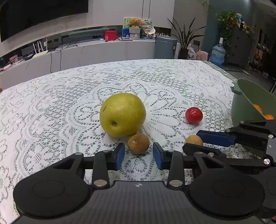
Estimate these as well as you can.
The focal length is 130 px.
Does the large yellow-green pear at (x=123, y=114) have a width larger than 1 inch? Answer: yes
What's the camera depth reading for the red cherry tomato at (x=194, y=115)? Use inches. Round it. Tell me briefly. Answer: It's about 8 inches away.
What's the as-the-crow-flies distance from the green colander at (x=248, y=103) to the small brown fruit at (x=138, y=143)? Use inches. Round it. Tell me briefly. Answer: I get 7 inches.
